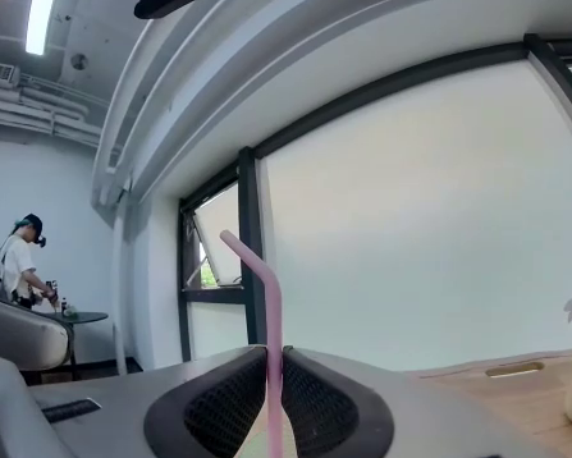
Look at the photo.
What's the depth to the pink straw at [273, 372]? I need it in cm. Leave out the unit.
9.2

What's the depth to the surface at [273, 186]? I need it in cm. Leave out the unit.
108.3

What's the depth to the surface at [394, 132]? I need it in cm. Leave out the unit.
71.9

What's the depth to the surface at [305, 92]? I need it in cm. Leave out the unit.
80.6

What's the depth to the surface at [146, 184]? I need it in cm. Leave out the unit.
165.8

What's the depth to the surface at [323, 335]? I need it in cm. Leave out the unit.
75.5

